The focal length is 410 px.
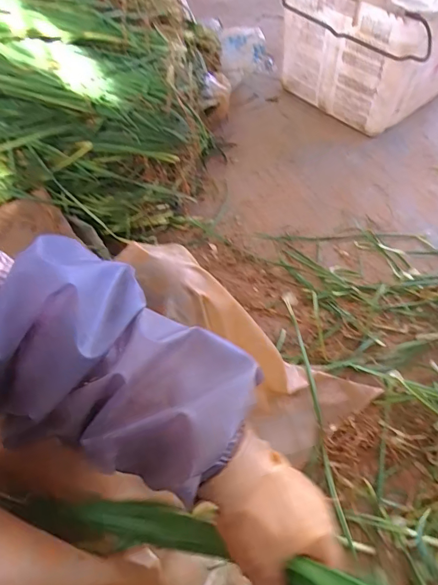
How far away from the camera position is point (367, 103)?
3.859ft

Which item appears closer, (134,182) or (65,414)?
(65,414)

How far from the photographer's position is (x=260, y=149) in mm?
1202

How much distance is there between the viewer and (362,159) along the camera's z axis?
1.134 metres

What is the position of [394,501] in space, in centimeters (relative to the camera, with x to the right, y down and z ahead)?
(29.0, 34.3, 64.3)

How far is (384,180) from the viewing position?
1.093 metres

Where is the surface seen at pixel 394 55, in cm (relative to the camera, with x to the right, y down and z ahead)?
(46.1, -61.0, 103.7)

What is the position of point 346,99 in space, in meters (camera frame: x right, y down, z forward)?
(0.390, -0.577, 1.212)

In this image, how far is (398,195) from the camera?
3.512 ft

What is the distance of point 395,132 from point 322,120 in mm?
224

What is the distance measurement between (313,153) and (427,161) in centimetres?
32.8

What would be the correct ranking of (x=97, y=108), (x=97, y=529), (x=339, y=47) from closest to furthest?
(x=97, y=529), (x=97, y=108), (x=339, y=47)

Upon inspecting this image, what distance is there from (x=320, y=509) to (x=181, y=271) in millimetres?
230

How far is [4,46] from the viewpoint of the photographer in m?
0.772

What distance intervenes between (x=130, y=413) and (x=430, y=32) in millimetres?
1138

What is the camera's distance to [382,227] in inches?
39.85

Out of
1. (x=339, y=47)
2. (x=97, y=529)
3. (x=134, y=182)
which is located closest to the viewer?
(x=97, y=529)

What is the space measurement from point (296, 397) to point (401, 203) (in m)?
0.636

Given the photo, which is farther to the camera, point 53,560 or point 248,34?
point 248,34

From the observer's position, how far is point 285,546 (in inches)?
10.60

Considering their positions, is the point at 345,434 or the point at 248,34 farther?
the point at 248,34

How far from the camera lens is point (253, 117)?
4.273 ft

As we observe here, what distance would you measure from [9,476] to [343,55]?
4.031 feet
